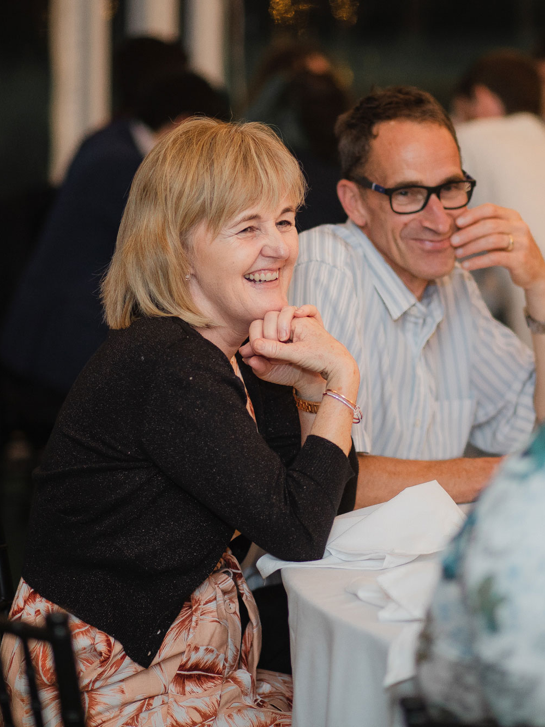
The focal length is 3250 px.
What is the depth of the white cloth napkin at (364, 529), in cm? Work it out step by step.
Edge pixels: (263, 576), (451, 499)
Actual span ≈ 22.5 cm
Span in pixels = sqrt((451 - 263)^2 + (576 - 499)^2) = 203 px
Distance from the camera = focal length * actual span / span in pixels = 3250 * 22.5 / 203 = 360.2 cm
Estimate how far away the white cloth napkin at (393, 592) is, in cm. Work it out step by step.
Edge pixels: (348, 590), (440, 562)
Actual span ≈ 10.3 cm
Span in pixels = sqrt((440 - 348)^2 + (590 - 562)^2) = 96 px
Distance from the camera = focal length * actual span / span in pixels = 3250 * 10.3 / 96 = 348.7 cm
